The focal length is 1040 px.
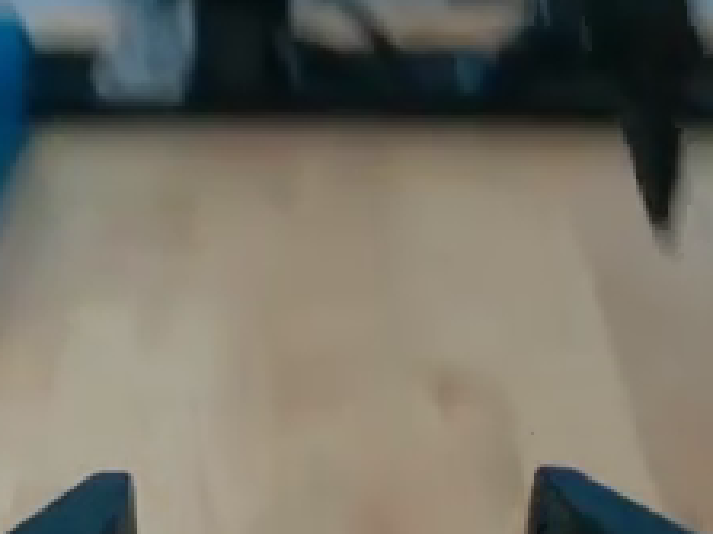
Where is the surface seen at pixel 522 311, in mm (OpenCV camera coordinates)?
(71, 21, 467)

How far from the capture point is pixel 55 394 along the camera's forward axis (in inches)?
16.12

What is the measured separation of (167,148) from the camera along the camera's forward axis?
1.872 ft

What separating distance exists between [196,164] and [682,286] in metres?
0.252

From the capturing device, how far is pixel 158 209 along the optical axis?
52.3 cm

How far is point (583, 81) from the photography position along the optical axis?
609mm

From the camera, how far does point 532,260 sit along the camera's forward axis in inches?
19.64

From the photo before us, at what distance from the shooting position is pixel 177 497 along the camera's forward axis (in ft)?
1.214

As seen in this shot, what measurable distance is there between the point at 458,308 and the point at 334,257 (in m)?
0.066

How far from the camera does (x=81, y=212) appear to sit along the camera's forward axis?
0.518 metres

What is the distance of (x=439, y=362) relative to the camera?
1.437 ft

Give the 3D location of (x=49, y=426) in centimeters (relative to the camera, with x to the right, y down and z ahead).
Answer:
(-12.2, 6.3, 39.4)

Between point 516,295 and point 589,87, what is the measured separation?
0.180 metres

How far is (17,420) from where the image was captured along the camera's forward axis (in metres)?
0.396

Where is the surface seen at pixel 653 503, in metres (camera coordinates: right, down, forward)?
(0.105, 0.086, 0.381)

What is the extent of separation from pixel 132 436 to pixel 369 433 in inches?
3.62

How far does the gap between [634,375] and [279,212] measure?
0.622 feet

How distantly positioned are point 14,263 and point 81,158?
0.100 metres
